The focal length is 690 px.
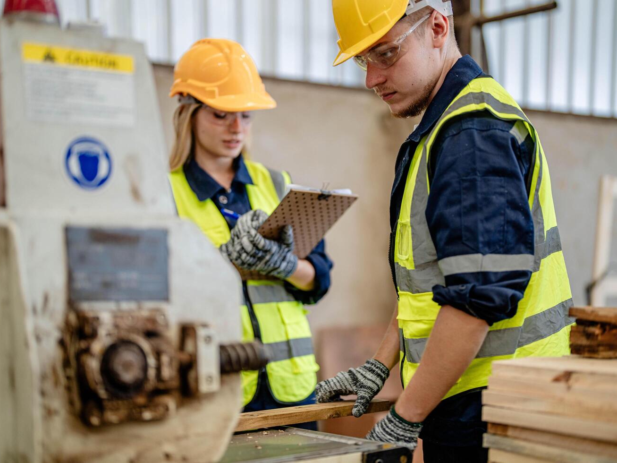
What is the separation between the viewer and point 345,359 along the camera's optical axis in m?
3.69

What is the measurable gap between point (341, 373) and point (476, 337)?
0.49 m

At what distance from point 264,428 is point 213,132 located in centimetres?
100

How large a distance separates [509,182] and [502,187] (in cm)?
2

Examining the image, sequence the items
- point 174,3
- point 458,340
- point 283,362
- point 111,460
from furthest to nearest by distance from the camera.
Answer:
point 174,3
point 283,362
point 458,340
point 111,460

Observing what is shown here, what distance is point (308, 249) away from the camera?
2.14 m

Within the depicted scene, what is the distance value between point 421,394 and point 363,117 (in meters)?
2.76

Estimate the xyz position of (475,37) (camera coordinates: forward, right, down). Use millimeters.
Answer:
(3939, 953, -1108)

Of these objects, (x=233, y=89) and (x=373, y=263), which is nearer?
(x=233, y=89)

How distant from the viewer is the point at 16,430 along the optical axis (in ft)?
2.84

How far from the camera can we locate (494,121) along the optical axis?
126 cm

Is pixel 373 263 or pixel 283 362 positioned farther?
pixel 373 263

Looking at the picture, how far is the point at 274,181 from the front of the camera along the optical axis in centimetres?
225

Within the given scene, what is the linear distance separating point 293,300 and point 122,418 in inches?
49.8

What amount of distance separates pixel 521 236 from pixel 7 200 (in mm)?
840

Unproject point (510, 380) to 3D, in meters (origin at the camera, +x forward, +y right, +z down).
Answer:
(1.07, 0.31, 0.23)

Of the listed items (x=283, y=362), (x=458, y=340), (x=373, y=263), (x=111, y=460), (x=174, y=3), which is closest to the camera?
(x=111, y=460)

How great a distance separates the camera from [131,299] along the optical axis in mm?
915

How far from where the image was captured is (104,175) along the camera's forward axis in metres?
0.96

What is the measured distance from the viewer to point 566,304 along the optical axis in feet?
4.58

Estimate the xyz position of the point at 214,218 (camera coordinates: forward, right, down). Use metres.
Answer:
(2.05, -0.28, -0.04)

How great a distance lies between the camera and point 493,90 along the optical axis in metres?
1.34

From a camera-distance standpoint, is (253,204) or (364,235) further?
(364,235)
